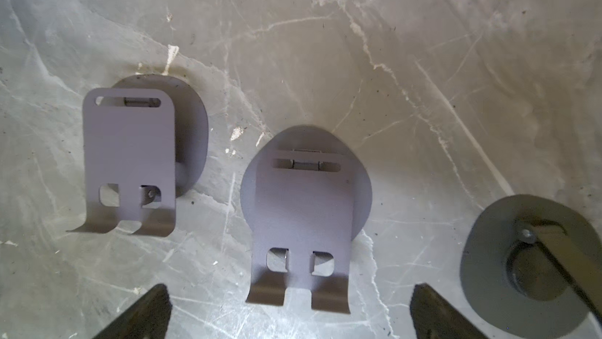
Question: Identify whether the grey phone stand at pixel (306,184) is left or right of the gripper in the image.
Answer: right

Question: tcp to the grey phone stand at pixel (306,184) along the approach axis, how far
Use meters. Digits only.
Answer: 0.063

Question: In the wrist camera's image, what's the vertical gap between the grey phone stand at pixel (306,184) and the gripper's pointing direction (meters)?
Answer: 0.008 up

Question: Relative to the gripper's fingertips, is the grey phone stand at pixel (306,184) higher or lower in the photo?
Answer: higher

